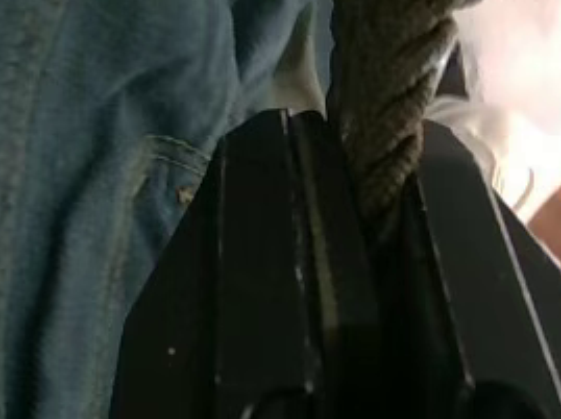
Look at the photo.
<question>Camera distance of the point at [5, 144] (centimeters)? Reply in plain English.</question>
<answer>It's about 16.9 cm away.</answer>
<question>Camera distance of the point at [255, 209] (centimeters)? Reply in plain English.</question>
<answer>It's about 6.8 cm away.</answer>
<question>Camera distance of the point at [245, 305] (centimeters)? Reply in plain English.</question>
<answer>It's about 6.2 cm away.</answer>
